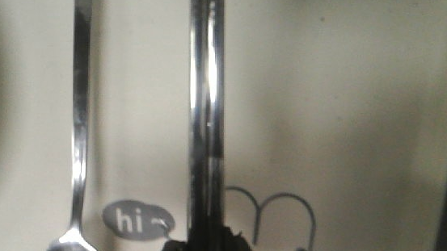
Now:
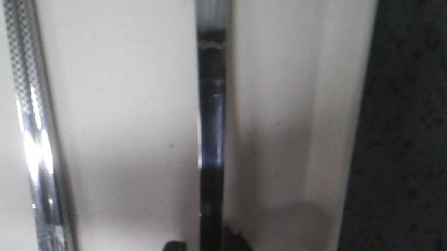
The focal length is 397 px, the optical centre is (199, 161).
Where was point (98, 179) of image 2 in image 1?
[255, 50]
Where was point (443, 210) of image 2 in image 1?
out of view
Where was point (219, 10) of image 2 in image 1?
out of view
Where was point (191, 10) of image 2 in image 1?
out of view
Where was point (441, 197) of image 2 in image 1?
out of view
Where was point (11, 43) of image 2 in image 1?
out of view
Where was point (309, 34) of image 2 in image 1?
out of view
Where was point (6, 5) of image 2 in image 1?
out of view
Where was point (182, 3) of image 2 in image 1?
out of view
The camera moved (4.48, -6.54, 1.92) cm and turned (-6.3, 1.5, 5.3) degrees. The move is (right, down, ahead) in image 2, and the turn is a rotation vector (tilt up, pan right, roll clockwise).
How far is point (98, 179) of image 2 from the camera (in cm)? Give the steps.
In image 1: (255, 50)
Lens distortion: small
With the camera's turn undone = (255, 50) rotated by (6.3, -1.5, -5.3) degrees = (233, -3)
Parallax in y = -3 − 179 = -182 px
Pixels from centre = -3 − 161 = -164 px
Depth = (focal length × move down − pixels from centre × move ahead) / parallax = (397 × (-6.54) − (-164) × 1.92) / (-182) = (-2596.38 − (-314.88)) / (-182) = -2281.5 / (-182) = 12.5 cm
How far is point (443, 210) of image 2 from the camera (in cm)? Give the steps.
In image 1: out of view, so can't triangulate
Depth ≈ 12.1 cm
